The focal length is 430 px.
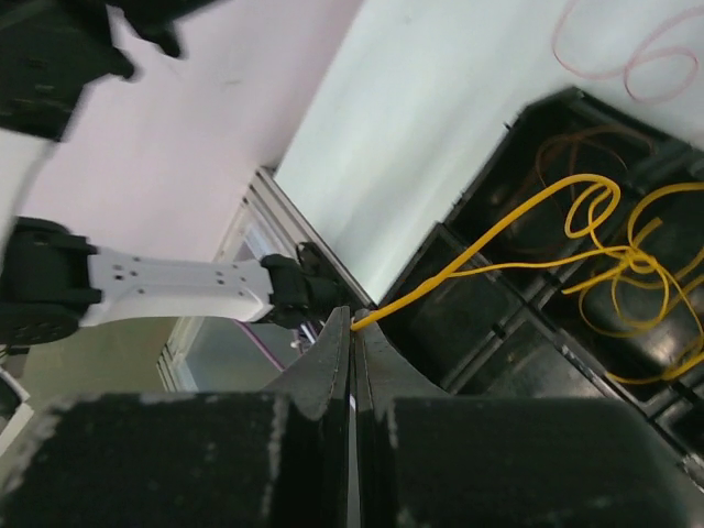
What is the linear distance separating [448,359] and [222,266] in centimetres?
28.4

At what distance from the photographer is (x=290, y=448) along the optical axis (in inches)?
1.53

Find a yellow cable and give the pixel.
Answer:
(633, 261)

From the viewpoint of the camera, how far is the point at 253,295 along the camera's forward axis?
495 mm

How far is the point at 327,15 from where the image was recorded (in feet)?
2.220

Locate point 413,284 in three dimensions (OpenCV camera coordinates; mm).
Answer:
(63, 20, 483)

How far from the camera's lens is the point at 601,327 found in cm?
40.2

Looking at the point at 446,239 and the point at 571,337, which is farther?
the point at 446,239

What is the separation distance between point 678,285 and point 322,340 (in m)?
0.381

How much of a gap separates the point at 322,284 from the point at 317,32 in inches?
16.15

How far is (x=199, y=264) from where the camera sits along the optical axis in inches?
18.22

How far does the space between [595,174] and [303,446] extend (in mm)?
453

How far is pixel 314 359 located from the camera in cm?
9.8

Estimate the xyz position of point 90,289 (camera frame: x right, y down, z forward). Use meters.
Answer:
(-0.226, 0.020, 0.362)

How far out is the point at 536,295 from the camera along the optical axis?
37.2 centimetres

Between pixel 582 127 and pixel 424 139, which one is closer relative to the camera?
pixel 582 127

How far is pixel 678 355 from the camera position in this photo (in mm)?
362

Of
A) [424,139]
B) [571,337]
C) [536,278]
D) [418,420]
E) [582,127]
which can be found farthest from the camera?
[424,139]
